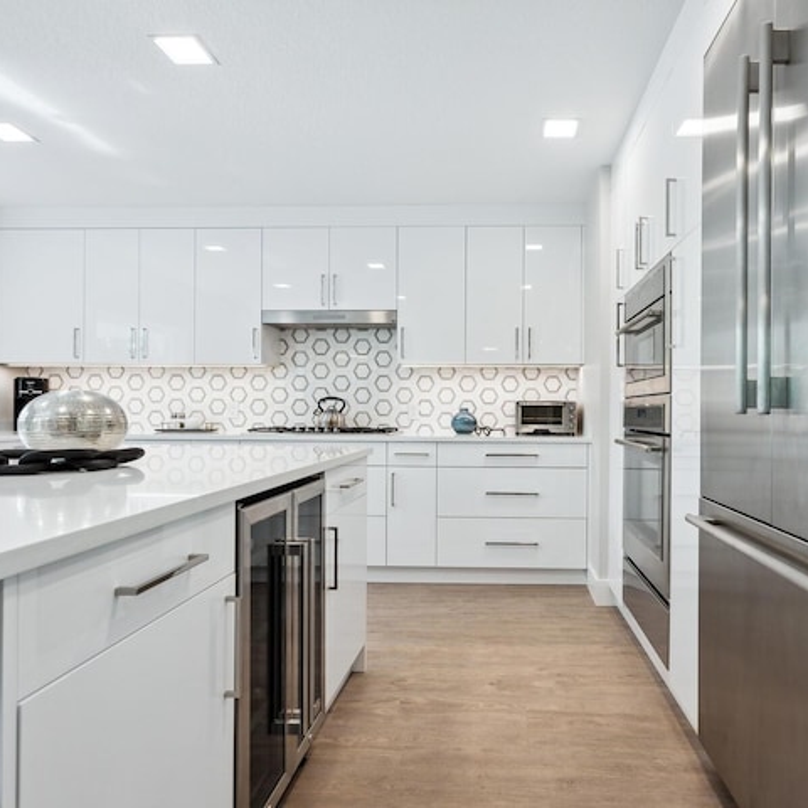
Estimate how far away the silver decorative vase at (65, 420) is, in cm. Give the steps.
Endpoints: (17, 419), (128, 420)
Actual size ≈ 26.4 cm
Size in pixels = √((128 − 17)² + (420 − 419)²) = 111 px
Focal length ≈ 680 px
Distance = focal length × actual size ÷ size in pixels = 680 × 26.4 ÷ 111 = 161.7 cm
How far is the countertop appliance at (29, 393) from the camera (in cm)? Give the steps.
Endpoints: (15, 378), (15, 428)
Actual size ≈ 35.2 cm
Size in pixels = 428 − 378 = 50 px
Distance = focal length × actual size ÷ size in pixels = 680 × 35.2 ÷ 50 = 478.7 cm
